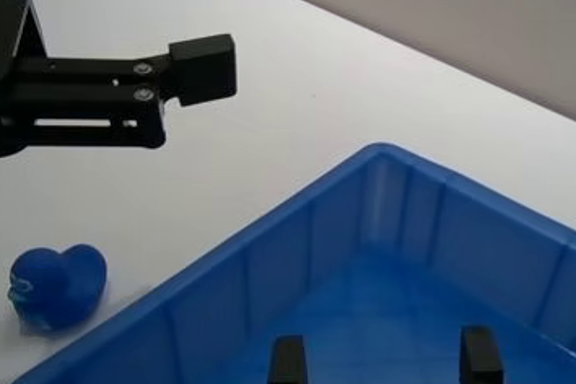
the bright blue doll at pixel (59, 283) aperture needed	5 cm.
